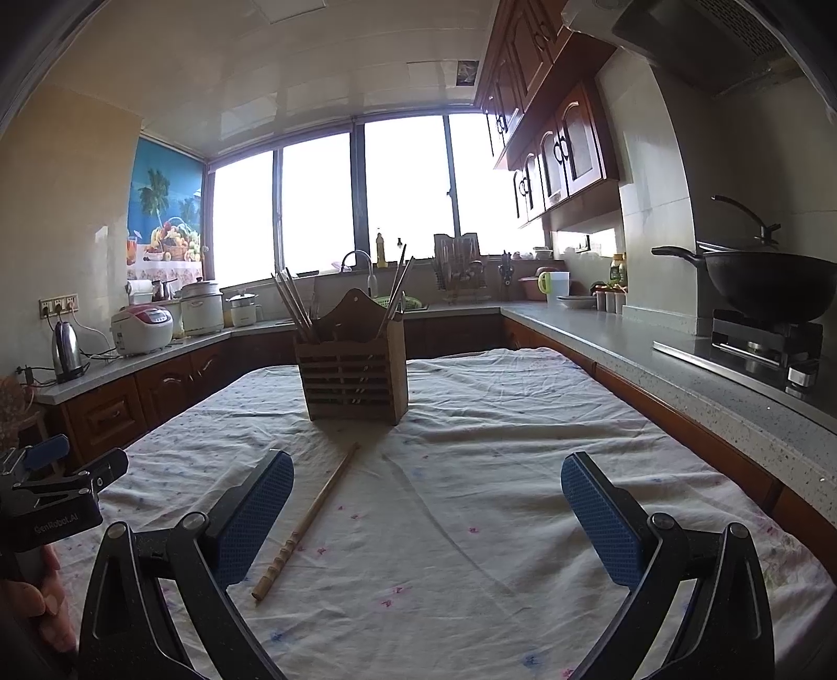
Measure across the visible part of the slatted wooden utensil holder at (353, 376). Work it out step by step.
Actual size ≈ 18.9 cm
Edges: (346, 293), (354, 419)
Apparent size = √((354 - 346)² + (419 - 293)²) = 126 px
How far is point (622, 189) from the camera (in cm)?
78.1
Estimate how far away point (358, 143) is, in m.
1.945
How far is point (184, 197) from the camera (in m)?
1.727
